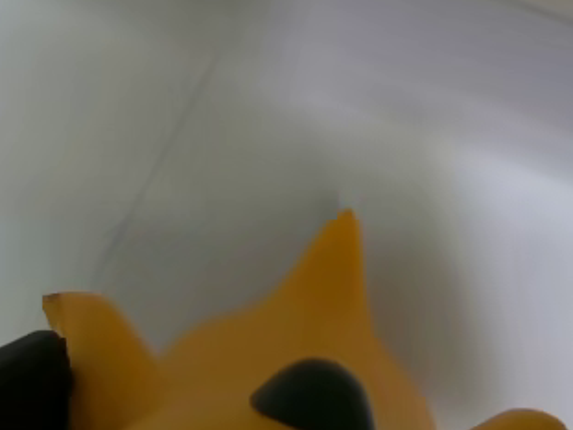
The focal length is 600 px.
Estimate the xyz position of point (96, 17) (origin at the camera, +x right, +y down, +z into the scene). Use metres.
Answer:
(-0.067, -0.070, 0.213)

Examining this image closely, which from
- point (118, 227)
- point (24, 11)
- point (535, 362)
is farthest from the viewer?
point (24, 11)

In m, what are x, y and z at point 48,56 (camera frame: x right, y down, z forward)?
(-0.081, -0.055, 0.208)

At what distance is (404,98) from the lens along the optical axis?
19.5cm

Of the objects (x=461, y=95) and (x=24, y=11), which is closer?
(x=461, y=95)

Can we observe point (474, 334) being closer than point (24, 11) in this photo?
Yes

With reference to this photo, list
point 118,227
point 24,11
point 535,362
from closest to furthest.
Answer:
point 535,362 < point 118,227 < point 24,11

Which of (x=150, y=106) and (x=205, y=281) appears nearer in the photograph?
(x=205, y=281)

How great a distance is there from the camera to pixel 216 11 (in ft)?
0.694

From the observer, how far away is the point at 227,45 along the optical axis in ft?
0.677

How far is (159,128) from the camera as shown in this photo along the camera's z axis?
7.72 inches

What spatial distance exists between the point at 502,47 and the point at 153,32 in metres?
0.121

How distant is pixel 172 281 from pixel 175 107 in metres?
0.059

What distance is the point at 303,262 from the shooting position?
173 millimetres

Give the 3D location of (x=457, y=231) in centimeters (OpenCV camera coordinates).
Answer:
(5.2, 0.5, 17.8)

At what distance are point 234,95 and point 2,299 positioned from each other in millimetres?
94

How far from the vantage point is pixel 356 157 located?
0.189m

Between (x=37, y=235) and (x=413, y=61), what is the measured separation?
13.3 cm

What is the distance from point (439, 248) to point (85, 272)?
0.105 meters

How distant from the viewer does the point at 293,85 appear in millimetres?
199

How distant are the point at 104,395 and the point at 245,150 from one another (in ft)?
0.352

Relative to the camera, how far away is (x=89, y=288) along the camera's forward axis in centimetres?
17.9

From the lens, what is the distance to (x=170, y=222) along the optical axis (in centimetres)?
18.5
